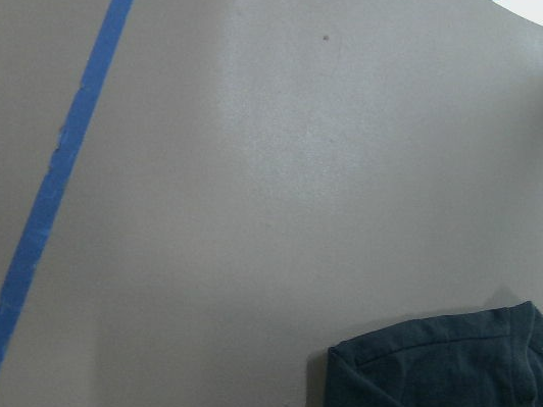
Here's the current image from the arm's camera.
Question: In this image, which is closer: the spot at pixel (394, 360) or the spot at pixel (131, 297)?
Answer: the spot at pixel (131, 297)

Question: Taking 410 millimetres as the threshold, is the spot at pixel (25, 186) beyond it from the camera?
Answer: nope

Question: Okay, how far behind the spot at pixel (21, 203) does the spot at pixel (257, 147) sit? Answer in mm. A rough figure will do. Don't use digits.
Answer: sixty millimetres

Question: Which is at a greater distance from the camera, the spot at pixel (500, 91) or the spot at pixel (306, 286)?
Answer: the spot at pixel (500, 91)

